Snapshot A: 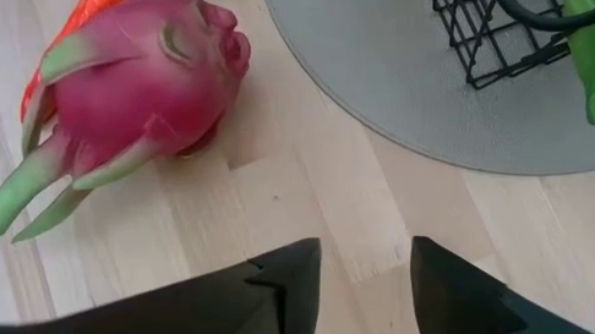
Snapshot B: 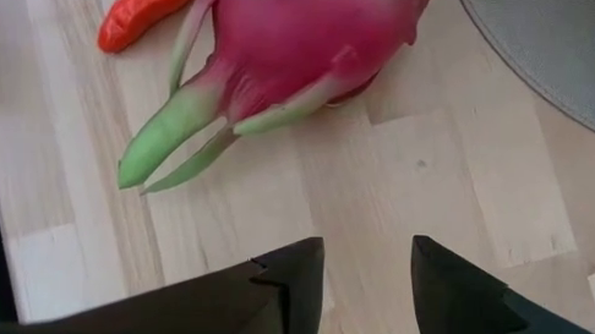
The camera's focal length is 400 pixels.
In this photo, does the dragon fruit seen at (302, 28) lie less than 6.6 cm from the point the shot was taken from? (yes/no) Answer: No
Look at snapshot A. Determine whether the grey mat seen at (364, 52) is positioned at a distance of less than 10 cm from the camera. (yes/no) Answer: No
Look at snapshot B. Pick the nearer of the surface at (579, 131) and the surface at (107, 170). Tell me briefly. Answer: The surface at (579, 131) is closest.
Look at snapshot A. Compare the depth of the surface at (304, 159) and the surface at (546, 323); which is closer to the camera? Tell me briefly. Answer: The surface at (546, 323), I think.
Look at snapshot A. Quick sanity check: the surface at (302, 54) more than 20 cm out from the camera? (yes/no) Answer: Yes
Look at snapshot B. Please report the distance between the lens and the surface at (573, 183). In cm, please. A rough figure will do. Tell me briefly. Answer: Looks like 21 cm.
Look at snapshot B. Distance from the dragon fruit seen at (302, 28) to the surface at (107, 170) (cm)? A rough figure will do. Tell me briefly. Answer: I'd say 16 cm.
